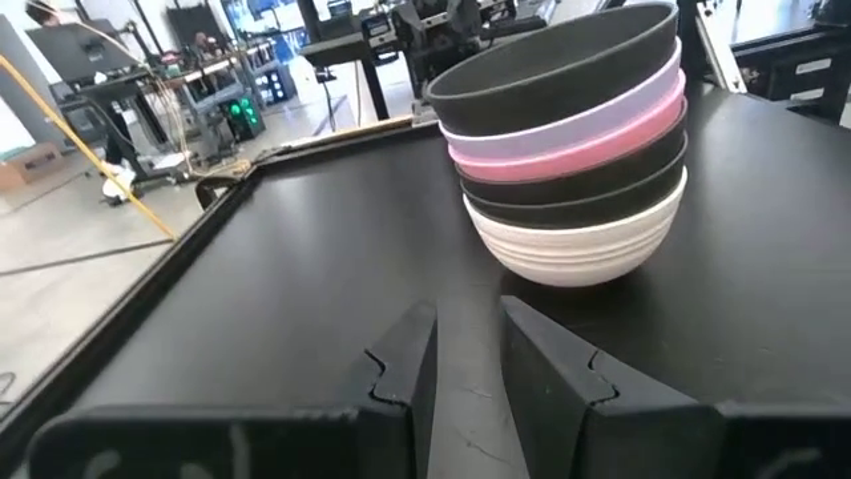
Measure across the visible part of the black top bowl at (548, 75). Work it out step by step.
True size ≈ 13.2 cm
Edges: (437, 114), (676, 31)
Size in the image = √((676 - 437)² + (114 - 31)²) = 253 px
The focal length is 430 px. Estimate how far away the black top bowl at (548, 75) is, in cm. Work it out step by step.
Depth = focal length · true size / size in the image = 430 · 13.2 / 253 = 22.4 cm
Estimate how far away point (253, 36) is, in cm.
499.1
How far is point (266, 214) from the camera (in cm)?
59.6
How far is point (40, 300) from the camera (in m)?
2.516
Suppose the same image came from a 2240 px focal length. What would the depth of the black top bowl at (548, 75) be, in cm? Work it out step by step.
Depth = focal length · true size / size in the image = 2240 · 13.2 / 253 = 116.9 cm
